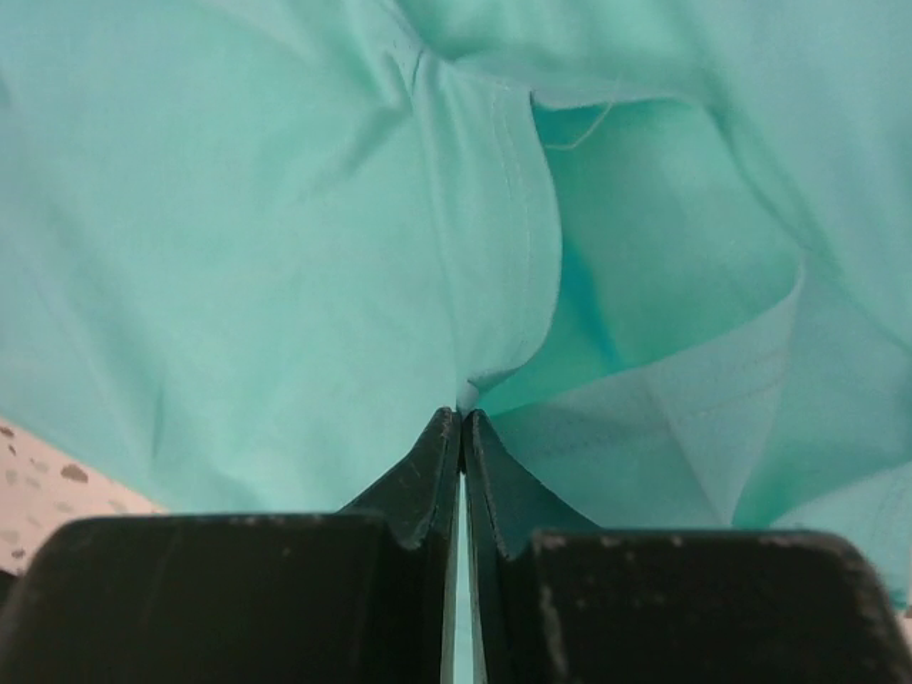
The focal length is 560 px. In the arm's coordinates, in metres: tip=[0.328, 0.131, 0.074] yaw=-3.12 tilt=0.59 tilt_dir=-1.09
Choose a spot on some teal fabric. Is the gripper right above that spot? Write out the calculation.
Teal fabric: pixel (299, 224)
Where the gripper would land: (478, 393)
Error right in the image ≈ -0.079 m
Error up in the image ≈ 0.041 m
Image right, in the arm's axes = (cos(yaw), sin(yaw)) = (cos(-3.12), sin(-3.12)) = (-1.000, -0.022)
Image up, in the arm's axes = (-sin(yaw), cos(yaw)) = (0.022, -1.000)
Move = error right × image right + error up × image up = -0.079 × (-1.000, -0.022) + 0.041 × (0.022, -1.000) = (0.080, -0.039) m
Goal = tip + move = (0.328, 0.131) + (0.080, -0.039) = (0.408, 0.092) m
Distance to move = √(0.080² + (-0.039)²) = 0.089 m
Lined up (within 0.02 m)? 0.089 ≥ 0.02, so no
